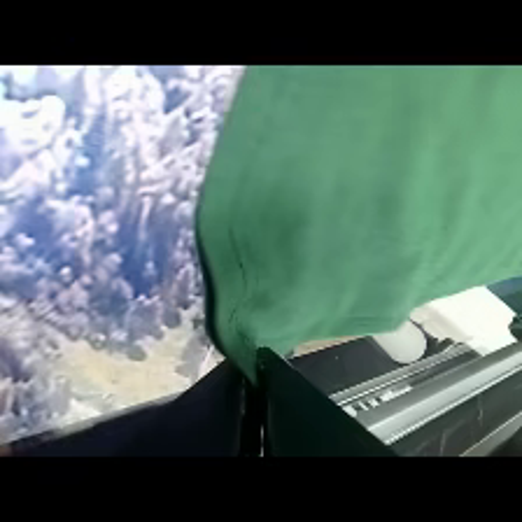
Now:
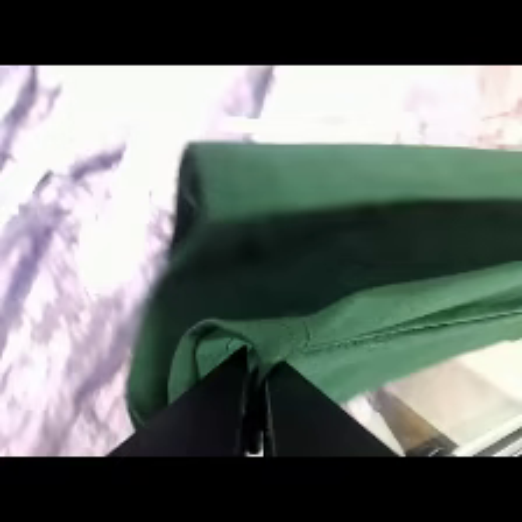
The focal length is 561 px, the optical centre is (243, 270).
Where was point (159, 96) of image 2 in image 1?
out of view
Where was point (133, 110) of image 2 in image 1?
out of view
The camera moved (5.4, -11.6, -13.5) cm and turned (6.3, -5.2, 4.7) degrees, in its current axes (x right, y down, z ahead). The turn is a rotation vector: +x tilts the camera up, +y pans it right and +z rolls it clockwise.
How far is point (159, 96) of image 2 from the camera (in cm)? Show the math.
Same point in image 1: out of view, so can't triangulate
Estimated depth ≈ 19.7 cm
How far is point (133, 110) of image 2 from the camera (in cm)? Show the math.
Same point in image 1: out of view, so can't triangulate
Estimated depth ≈ 19.4 cm
